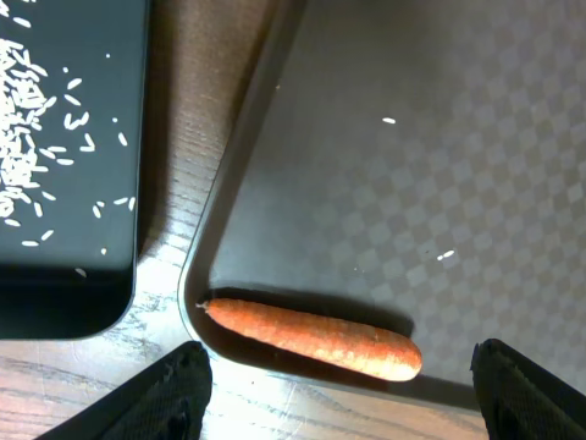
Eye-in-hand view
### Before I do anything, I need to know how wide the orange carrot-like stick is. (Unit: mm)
23 mm.

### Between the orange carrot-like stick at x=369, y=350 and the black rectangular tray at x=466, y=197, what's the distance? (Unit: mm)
110 mm.

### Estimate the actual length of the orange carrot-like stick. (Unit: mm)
130 mm.

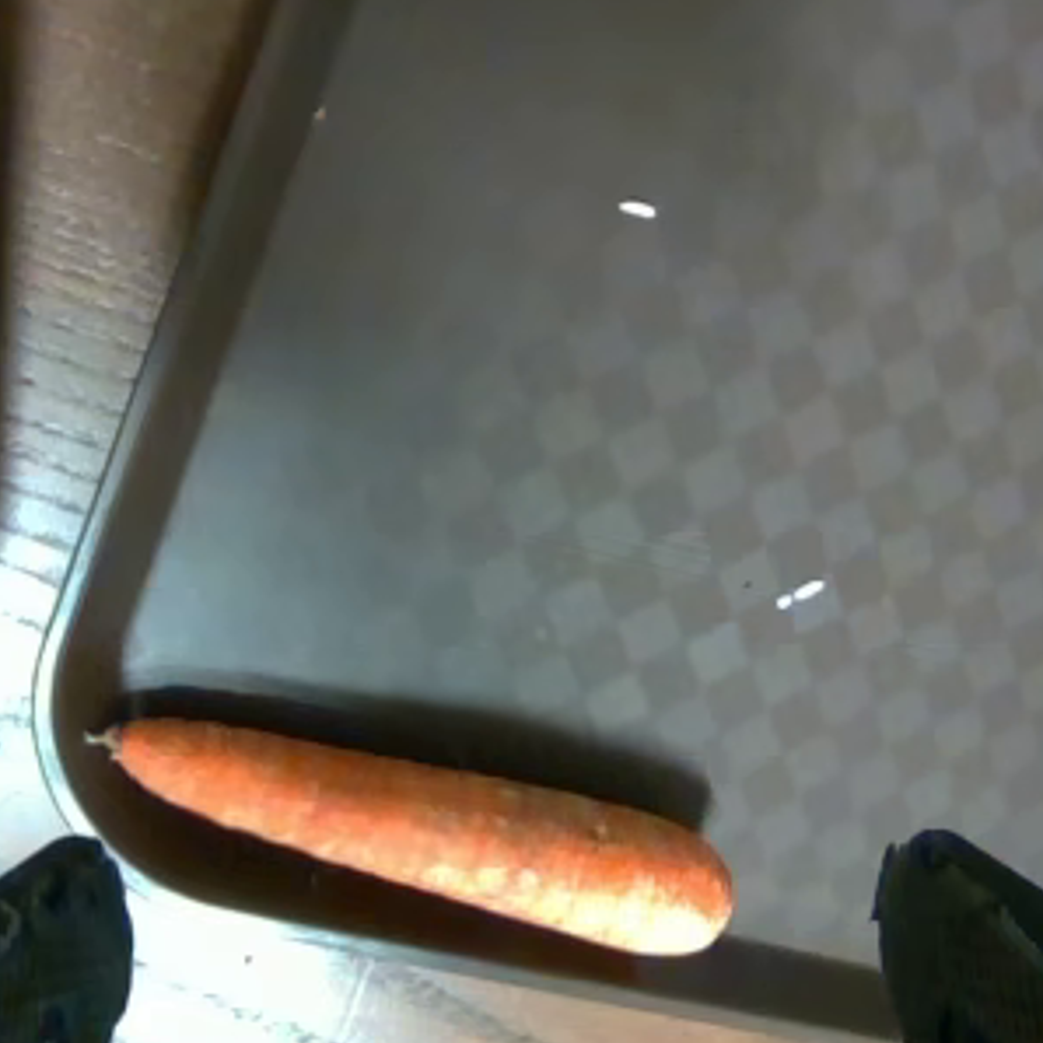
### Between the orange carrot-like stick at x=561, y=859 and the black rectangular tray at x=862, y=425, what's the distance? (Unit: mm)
112 mm.

